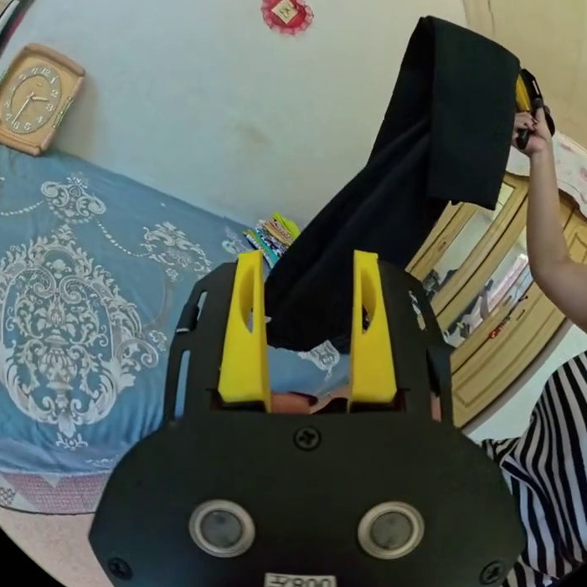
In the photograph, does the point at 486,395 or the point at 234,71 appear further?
the point at 486,395

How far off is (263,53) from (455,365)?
2.300 meters

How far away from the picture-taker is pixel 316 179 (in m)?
1.565

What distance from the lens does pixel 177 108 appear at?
2.645 ft

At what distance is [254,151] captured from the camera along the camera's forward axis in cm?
117.9

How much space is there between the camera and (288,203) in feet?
5.302

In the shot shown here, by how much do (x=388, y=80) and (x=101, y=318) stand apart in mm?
1866

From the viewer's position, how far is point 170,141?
3.012 feet

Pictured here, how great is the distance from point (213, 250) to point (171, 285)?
1.241ft

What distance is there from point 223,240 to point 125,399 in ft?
3.033

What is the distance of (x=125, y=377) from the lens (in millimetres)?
411

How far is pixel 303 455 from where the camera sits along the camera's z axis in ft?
0.163

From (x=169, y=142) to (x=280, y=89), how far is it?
0.642 metres

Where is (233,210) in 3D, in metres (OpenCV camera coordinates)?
(-0.396, -0.525, 1.433)

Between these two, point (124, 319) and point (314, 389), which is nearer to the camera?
point (124, 319)

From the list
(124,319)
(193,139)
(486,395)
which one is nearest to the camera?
(124,319)

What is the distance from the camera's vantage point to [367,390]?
6.6 centimetres

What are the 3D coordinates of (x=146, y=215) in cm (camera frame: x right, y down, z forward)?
(-62.2, -30.5, 84.6)

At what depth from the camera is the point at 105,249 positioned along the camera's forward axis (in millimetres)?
579

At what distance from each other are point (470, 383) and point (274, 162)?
2.078 m

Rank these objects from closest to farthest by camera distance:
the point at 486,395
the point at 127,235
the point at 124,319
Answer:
1. the point at 124,319
2. the point at 127,235
3. the point at 486,395

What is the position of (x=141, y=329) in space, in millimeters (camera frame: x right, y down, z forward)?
(-377, 100, 523)

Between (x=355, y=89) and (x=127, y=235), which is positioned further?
(x=355, y=89)
